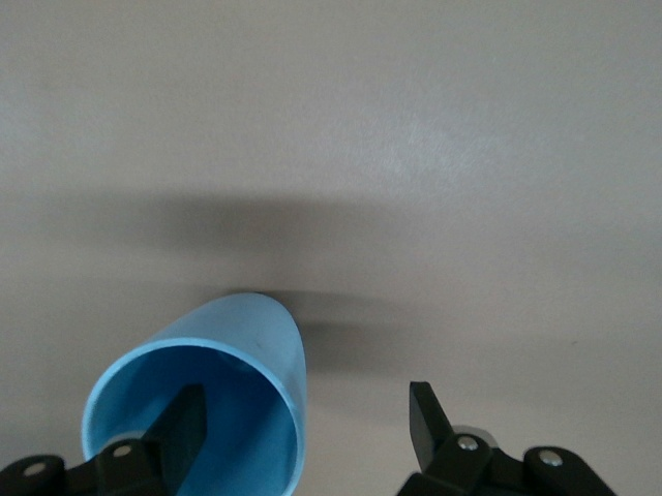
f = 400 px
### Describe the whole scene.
A light blue cup is near the bottom left of the view, with one black gripper finger reaching into its open end and the other finger off to the right. The surface behind it is plain, greyish and slightly shiny, with soft shadows falling across it. Nothing else is on the surface.

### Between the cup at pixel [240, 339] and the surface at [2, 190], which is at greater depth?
surface at [2, 190]

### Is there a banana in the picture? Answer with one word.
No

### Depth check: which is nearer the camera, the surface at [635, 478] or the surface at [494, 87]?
surface at [494, 87]

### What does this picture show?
It shows a black two-fingered gripper with one finger inside the opening of a light blue cup, against a plain grey surface.

